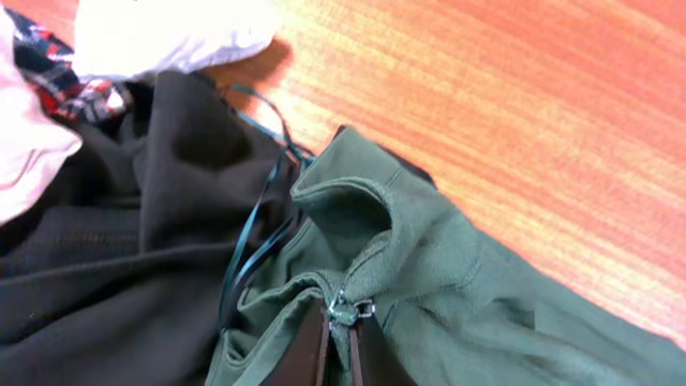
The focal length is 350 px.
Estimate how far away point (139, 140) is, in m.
0.181
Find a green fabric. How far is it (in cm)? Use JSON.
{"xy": [487, 325], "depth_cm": 21.1}
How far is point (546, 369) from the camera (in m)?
0.212
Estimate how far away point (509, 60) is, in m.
0.299
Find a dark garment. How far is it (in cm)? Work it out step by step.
Location: (101, 221)
Edges: (32, 209), (223, 271)
Apparent size = √((223 − 32)² + (271 − 209)²) = 201 px
Actual size ≈ 8.8 cm
Distance from the camera = focal length × actual size ÷ apparent size = 350 × 8.8 ÷ 201 = 15.3 cm
